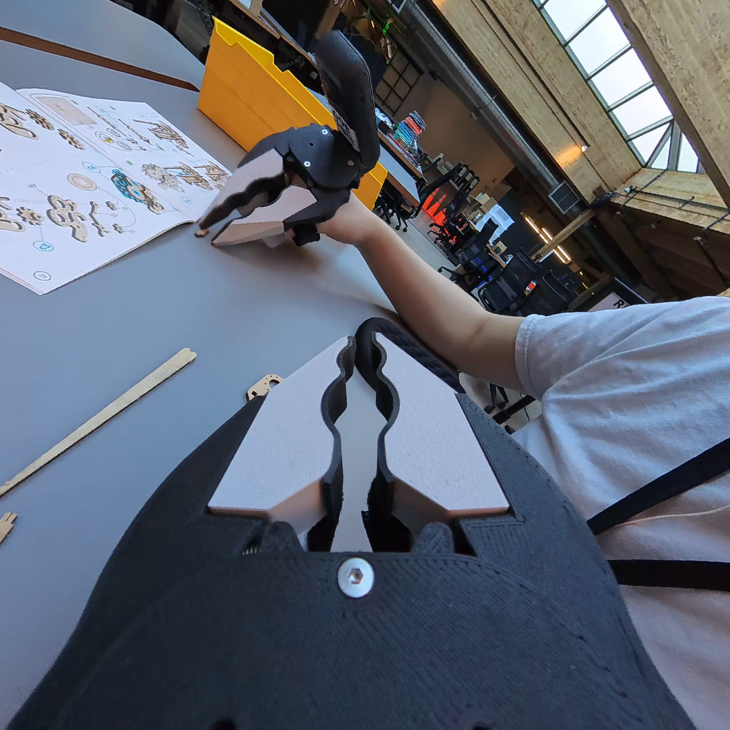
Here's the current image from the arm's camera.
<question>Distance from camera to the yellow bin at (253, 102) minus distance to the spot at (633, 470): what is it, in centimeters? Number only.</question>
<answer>17.5</answer>
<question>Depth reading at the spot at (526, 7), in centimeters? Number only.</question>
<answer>493.4</answer>
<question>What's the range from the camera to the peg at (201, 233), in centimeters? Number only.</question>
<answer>27.1</answer>
